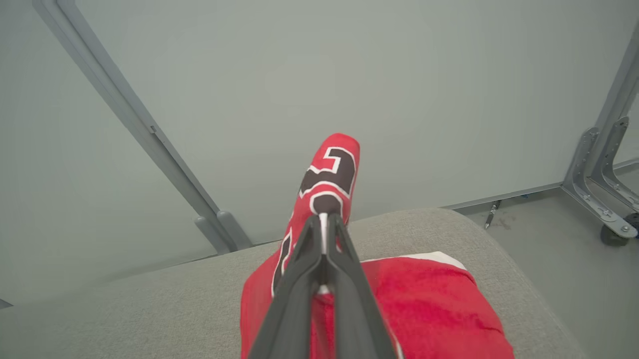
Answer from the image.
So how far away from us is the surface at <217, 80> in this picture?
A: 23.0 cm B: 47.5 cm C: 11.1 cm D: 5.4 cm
B
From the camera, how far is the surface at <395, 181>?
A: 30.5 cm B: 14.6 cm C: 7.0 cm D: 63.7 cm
D
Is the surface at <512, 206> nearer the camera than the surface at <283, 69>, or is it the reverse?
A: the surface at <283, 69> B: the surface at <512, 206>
A
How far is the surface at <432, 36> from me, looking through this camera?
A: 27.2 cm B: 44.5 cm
B
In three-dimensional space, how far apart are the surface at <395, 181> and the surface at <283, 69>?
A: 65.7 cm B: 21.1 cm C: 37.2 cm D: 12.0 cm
C
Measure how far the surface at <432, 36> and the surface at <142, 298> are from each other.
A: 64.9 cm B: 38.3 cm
A
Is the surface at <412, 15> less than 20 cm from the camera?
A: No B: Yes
A
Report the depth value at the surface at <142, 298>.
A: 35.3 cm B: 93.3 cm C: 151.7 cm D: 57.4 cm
A
